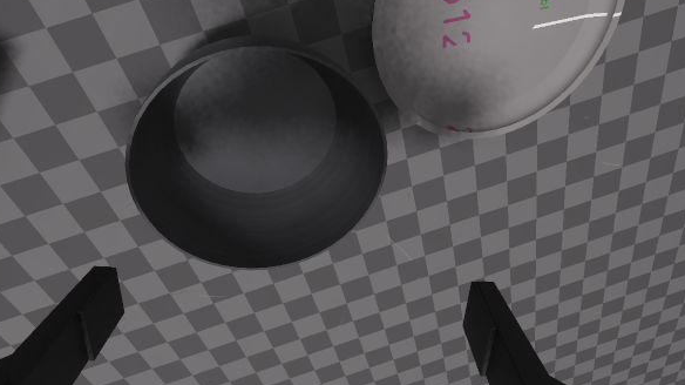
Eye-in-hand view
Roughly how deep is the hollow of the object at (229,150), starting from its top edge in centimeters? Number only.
4.6
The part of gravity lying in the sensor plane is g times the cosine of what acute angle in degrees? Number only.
54
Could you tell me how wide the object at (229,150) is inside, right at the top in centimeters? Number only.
10.4
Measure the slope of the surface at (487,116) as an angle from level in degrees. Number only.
23
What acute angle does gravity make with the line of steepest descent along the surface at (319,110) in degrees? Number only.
90
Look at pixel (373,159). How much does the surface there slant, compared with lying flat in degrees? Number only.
85
